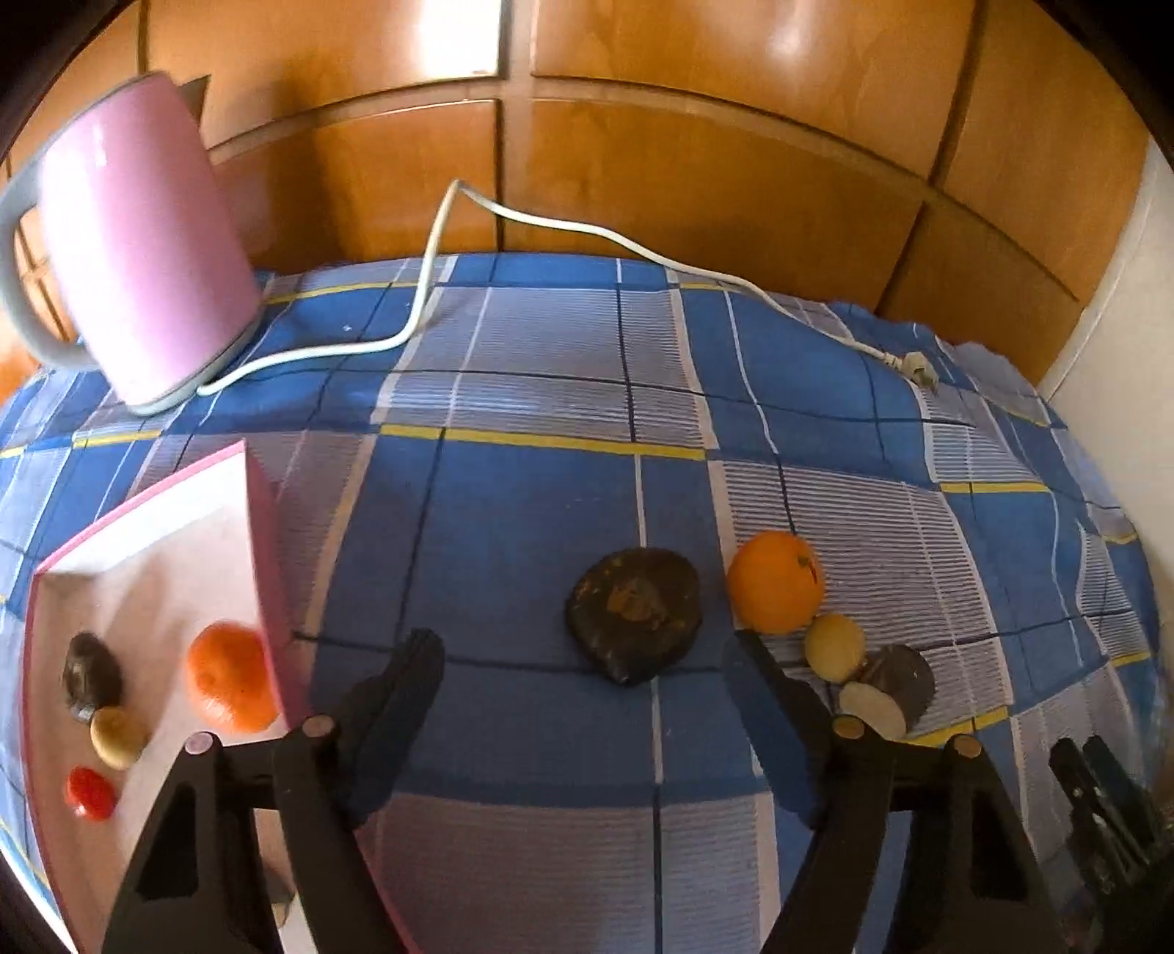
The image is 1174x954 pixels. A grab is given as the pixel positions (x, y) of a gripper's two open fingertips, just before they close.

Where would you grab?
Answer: [[552, 574], [712, 662]]

